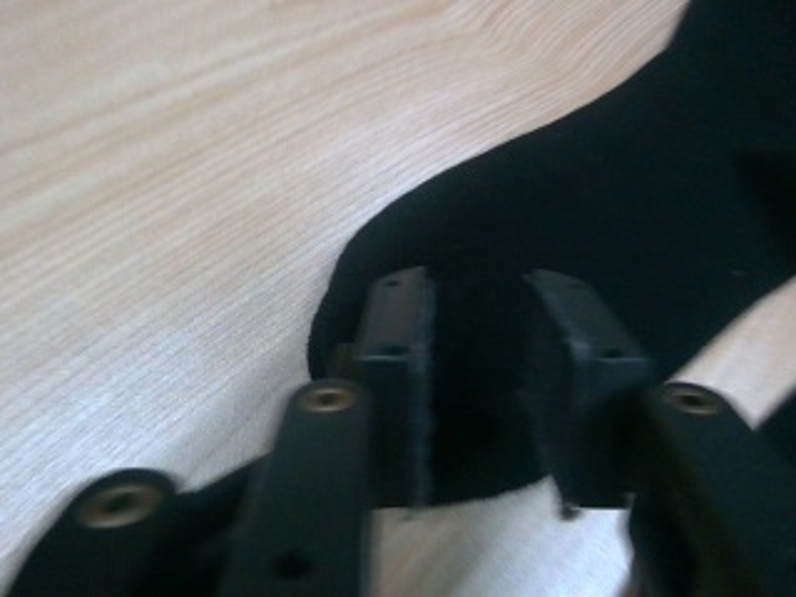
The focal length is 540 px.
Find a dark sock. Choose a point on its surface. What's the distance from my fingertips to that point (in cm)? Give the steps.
Where the fingertips would meet: pixel (474, 334), depth: about 11.4 cm
Dark sock: pixel (675, 195), depth: about 16.2 cm
Forward = object depth - fingertip depth = 16.2 - 11.4 = 4.8 cm
Right of the fingertips: about 6.5 cm
Down from the fingertips: about -3.9 cm
Distance = sqrt(forward^2 + right^2 + down^2) = sqrt(4.8^2 + 6.5^2 + (-3.9)^2) = 9.0 cm
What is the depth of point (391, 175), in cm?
15.5
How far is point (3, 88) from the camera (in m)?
0.149
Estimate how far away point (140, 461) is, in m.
0.115
